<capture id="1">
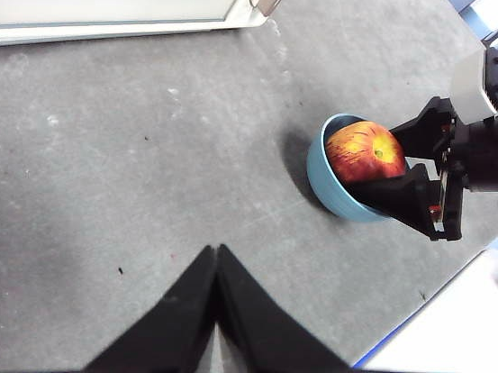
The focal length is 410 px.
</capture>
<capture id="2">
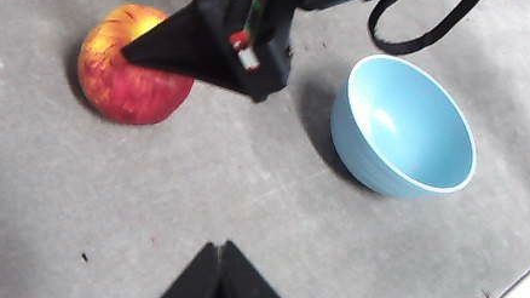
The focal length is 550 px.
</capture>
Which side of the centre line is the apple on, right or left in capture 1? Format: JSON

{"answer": "right"}

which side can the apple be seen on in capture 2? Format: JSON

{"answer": "left"}

